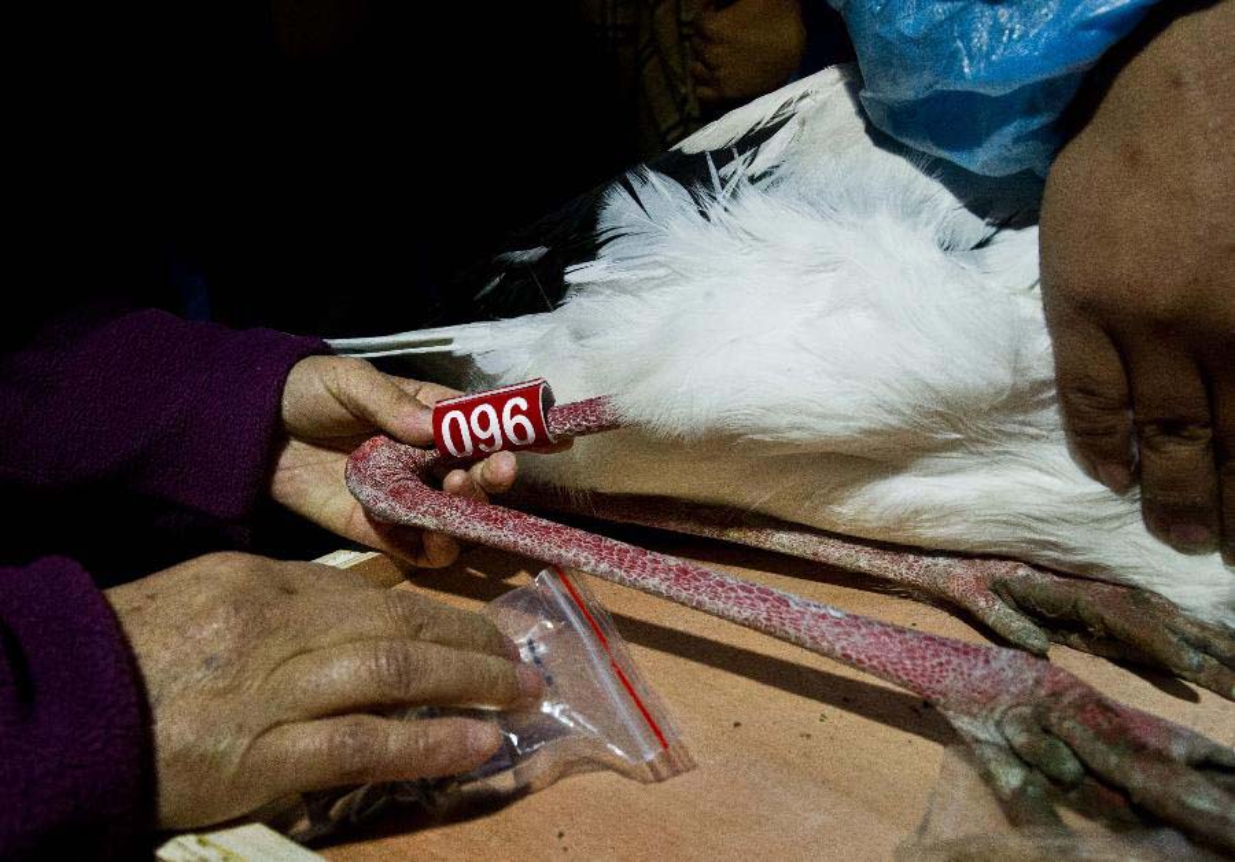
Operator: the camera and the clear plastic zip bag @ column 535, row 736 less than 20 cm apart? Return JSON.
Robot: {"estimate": false}
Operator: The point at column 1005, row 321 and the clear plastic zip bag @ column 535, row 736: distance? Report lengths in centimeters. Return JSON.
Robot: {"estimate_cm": 24.7}
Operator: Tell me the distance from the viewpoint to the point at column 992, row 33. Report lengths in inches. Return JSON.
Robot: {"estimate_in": 20.2}
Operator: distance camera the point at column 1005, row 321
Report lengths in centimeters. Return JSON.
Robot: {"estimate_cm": 52.6}
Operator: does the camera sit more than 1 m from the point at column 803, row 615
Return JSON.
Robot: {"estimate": false}
